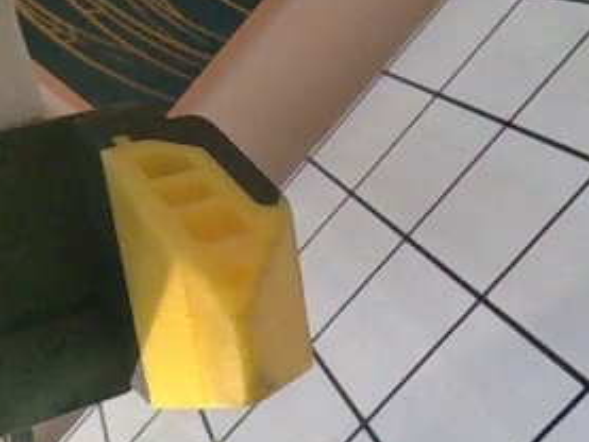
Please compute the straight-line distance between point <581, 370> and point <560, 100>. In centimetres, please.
20.6 cm
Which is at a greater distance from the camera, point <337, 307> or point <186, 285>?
point <337, 307>
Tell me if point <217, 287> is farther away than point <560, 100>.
no
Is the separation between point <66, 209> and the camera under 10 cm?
no
